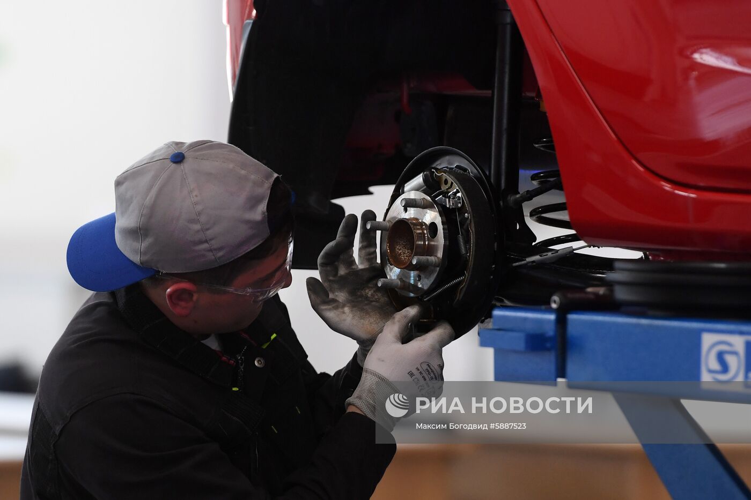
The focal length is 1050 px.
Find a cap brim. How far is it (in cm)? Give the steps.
Position in the image: (101, 258)
Edge pixels: (75, 232), (127, 284)
Size in pixels = √((127 − 75)² + (284 − 232)²) = 74 px
Real size ≈ 8.8 cm
Depth = focal length × real size ÷ size in pixels = 1050 × 8.8 ÷ 74 = 124.9 cm
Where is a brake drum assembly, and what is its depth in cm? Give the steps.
Position in the image: (441, 239)
Edge pixels: (434, 149), (456, 335)
Size in pixels = √((456 − 434)² + (335 − 149)²) = 187 px
Real size ≈ 23.2 cm
Depth = focal length × real size ÷ size in pixels = 1050 × 23.2 ÷ 187 = 130.3 cm
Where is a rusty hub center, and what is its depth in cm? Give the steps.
Position in the image: (406, 241)
Edge pixels: (395, 267), (416, 218)
Size in pixels = √((416 − 395)² + (267 − 218)²) = 53 px
Real size ≈ 6.6 cm
Depth = focal length × real size ÷ size in pixels = 1050 × 6.6 ÷ 53 = 130.8 cm
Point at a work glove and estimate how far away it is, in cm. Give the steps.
Position in the image: (352, 285)
Edge pixels: (347, 215), (360, 365)
Size in pixels = √((360 − 347)² + (365 − 215)²) = 151 px
Real size ≈ 20.1 cm
Depth = focal length × real size ÷ size in pixels = 1050 × 20.1 ÷ 151 = 139.8 cm
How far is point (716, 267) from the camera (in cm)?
108.9
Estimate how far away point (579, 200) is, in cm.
110.7
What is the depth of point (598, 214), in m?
1.098
